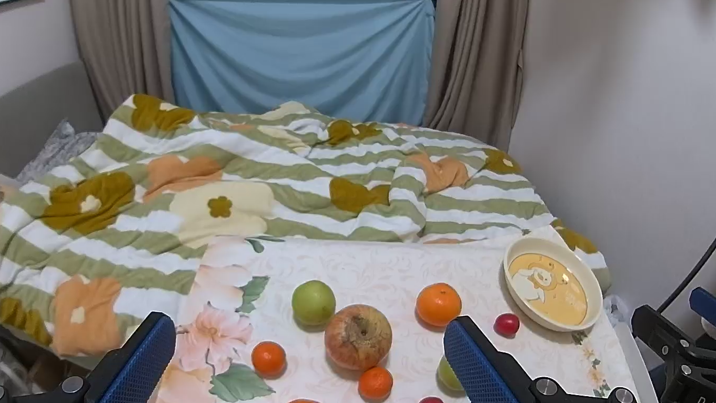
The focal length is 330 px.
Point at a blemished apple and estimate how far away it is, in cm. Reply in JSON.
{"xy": [359, 335], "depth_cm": 31.0}
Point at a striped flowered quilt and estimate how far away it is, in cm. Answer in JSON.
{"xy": [101, 242], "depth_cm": 74.3}
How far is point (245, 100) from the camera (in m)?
1.569
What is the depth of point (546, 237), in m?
0.508
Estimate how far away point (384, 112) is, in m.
1.615
